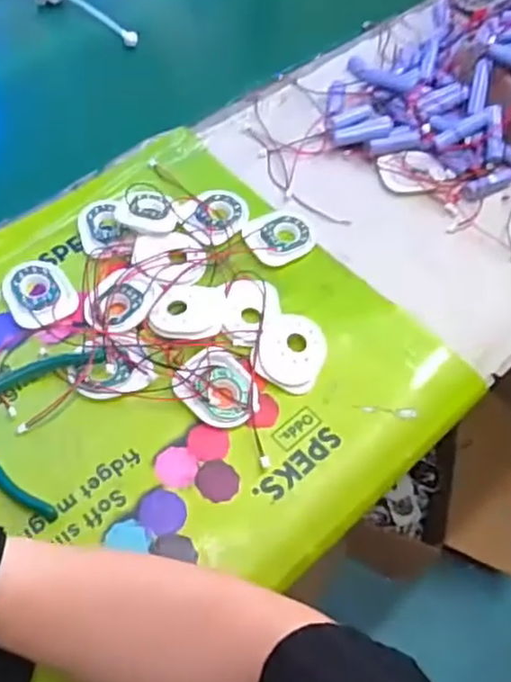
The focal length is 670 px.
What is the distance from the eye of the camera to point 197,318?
0.486 m

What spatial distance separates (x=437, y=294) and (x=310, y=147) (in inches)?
7.01

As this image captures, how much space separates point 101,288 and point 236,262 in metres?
0.108

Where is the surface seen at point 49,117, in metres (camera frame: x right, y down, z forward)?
(-0.313, -0.338, 0.972)

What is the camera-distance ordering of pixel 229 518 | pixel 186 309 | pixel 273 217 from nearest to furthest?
pixel 229 518
pixel 186 309
pixel 273 217

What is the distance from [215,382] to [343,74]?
1.235ft

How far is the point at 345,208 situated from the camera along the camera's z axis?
22.87 inches

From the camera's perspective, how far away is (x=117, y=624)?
328 millimetres

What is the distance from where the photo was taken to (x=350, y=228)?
1.882ft

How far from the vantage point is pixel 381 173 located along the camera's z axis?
1.991 ft

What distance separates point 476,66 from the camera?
628 mm

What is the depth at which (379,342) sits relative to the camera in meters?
0.502

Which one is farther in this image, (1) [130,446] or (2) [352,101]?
(2) [352,101]

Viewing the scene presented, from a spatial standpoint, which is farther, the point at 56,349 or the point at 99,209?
the point at 99,209

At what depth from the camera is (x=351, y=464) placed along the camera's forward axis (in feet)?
1.472

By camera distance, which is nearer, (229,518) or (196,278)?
(229,518)

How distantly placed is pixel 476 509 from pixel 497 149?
680mm

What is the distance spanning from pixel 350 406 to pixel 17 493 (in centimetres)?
23.1

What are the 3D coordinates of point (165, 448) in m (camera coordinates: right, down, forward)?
(-0.061, 0.071, 0.440)

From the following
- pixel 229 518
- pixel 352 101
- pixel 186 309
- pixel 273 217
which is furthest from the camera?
pixel 352 101

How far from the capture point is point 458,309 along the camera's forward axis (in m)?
0.542

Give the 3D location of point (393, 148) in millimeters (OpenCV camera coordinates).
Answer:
(119, -171, 607)

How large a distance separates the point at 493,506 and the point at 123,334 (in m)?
0.842
